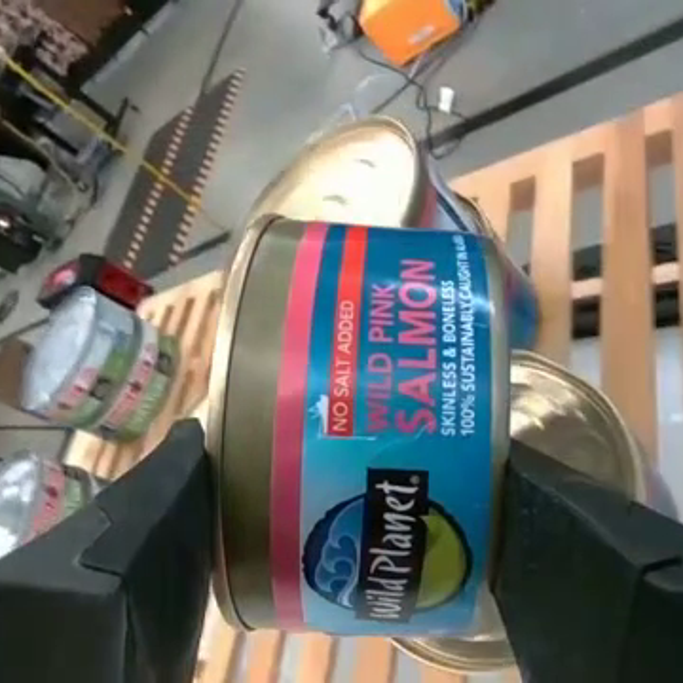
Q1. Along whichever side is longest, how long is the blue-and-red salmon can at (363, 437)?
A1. 6.7 cm.

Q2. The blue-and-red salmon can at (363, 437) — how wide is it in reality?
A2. 4.2 cm.

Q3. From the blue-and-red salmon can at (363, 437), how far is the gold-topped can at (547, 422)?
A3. 8.9 cm.

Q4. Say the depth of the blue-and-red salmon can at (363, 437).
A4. 8.7 cm.

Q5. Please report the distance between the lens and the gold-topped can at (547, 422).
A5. 15.5 cm.

